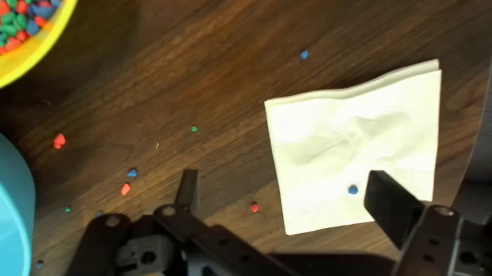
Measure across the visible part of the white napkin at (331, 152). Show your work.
Actual span: about 12.1 cm
Edges: (274, 162), (437, 134)
Span in pixels = sqrt((437 - 274)^2 + (162 - 134)^2) = 165 px
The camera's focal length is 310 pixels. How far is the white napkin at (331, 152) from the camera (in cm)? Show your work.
Depth = focal length * actual span / span in pixels = 310 * 12.1 / 165 = 22.7 cm
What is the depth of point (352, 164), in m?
0.24
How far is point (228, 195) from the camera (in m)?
0.25
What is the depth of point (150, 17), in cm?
19.5
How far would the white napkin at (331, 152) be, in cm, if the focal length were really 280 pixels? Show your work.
Depth = focal length * actual span / span in pixels = 280 * 12.1 / 165 = 20.5 cm
